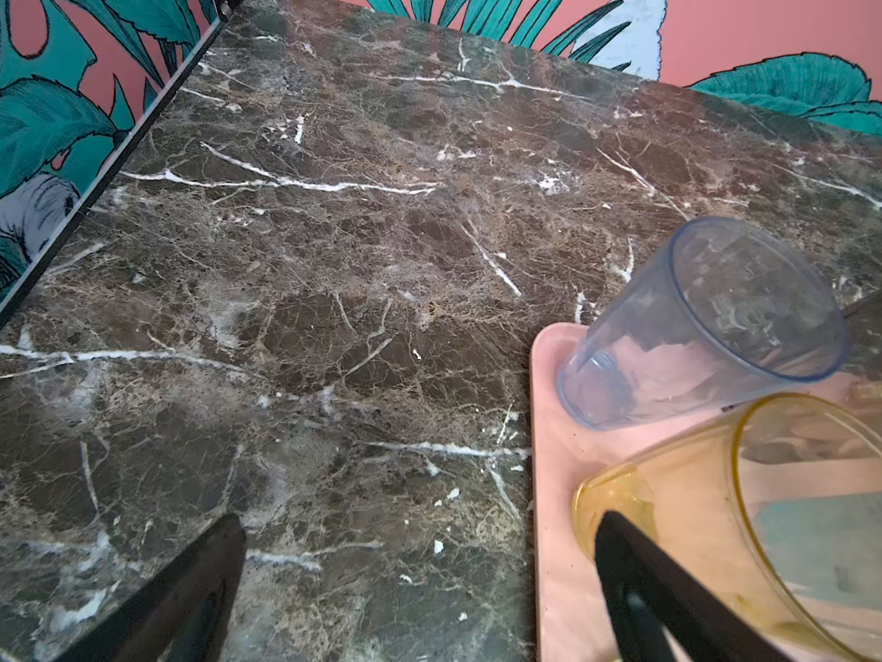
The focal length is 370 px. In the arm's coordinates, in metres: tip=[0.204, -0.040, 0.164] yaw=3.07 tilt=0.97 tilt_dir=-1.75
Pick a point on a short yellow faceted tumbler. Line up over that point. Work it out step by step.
Short yellow faceted tumbler: pixel (778, 500)
Going straight down, the gripper lands at: (374, 537)
Error right in the picture ≈ 0.186 m
Error up in the picture ≈ 0.012 m
Picture right, in the arm's axes = (cos(yaw), sin(yaw)) = (cos(3.07), sin(3.07)) = (-0.997, 0.072)
Picture up, in the arm's axes = (-sin(yaw), cos(yaw)) = (-0.072, -0.997)
Move = error right × picture right + error up × picture up = 0.186 × (-0.997, 0.072) + 0.012 × (-0.072, -0.997) = (-0.186, 0.001) m
Target = tip + move = (0.204, -0.040) + (-0.186, 0.001) = (0.018, -0.039) m
Length of the move = √((-0.186)² + 0.001²) = 0.186 m
Lined up to begin with (within 0.02 m)? 0.186 ≥ 0.02, so no
